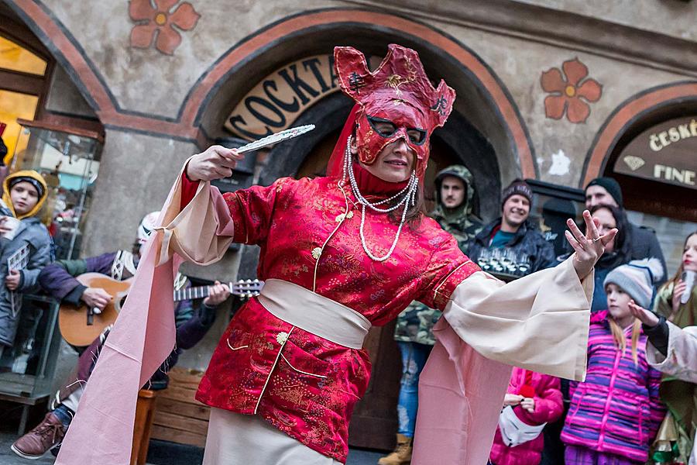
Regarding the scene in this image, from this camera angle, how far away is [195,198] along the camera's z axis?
2.40 metres

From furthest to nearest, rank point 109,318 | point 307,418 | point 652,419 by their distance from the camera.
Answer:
1. point 109,318
2. point 652,419
3. point 307,418

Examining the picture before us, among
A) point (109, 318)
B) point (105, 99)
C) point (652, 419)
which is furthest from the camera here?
point (105, 99)

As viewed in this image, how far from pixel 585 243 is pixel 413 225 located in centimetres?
61

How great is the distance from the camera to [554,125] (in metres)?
5.99

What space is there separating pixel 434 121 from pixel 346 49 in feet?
1.34

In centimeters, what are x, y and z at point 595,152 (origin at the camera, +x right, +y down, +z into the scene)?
(197, -64, 596)

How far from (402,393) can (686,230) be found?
11.2ft

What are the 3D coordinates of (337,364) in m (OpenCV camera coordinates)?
(-0.04, 0.42, 2.36)

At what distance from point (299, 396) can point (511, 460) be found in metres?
2.17

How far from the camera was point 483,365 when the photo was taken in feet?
8.63

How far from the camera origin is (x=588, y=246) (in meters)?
2.22

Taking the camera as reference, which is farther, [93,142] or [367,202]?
[93,142]

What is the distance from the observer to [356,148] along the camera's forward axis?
2.63 metres

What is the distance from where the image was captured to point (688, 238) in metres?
4.39

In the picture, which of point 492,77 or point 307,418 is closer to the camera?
point 307,418

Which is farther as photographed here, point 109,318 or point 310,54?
point 310,54

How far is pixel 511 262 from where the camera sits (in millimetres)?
4633

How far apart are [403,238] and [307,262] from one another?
35cm

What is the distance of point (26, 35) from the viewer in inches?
253

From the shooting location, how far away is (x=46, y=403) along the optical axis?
5262mm

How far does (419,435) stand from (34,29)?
4.66m

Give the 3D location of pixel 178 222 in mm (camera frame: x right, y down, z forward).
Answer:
(-549, -34, 2416)
